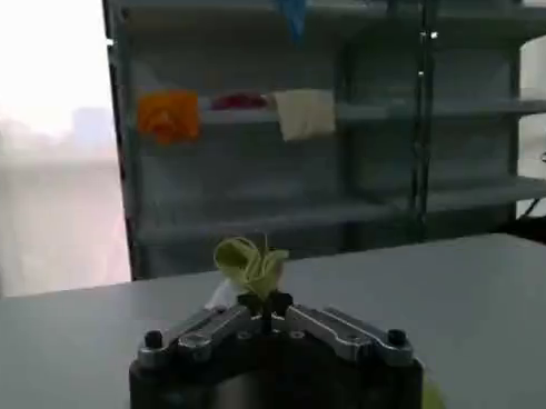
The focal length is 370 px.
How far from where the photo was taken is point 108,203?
5.254 ft

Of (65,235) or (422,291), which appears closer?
(422,291)

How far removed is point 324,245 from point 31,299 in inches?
51.71

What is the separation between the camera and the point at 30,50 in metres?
1.426

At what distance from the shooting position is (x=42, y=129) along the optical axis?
148.8 centimetres

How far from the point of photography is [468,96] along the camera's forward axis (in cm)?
188.3

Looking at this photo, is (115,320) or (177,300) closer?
(115,320)

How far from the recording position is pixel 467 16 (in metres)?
1.448

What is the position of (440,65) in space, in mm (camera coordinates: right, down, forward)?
(784, -656, 1799)

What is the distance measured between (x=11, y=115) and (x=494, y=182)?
2.177 meters

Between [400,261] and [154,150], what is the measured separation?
1.068 m

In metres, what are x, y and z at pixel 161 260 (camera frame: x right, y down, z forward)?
(-0.462, 0.232, 1.482)

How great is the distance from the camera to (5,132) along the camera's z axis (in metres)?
1.454

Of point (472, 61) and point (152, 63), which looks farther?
point (472, 61)

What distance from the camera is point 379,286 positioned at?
590 millimetres

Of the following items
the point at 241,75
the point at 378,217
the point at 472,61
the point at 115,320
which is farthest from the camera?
the point at 472,61

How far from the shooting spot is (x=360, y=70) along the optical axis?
151.3cm

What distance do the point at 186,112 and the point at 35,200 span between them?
93.9 centimetres

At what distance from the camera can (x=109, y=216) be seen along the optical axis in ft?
5.289

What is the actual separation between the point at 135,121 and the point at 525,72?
1.987 meters

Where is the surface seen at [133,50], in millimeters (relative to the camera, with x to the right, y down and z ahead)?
(-535, -591, 1370)

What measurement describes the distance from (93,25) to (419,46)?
1.259m

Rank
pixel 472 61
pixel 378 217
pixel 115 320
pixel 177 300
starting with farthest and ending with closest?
pixel 472 61 > pixel 378 217 > pixel 177 300 > pixel 115 320
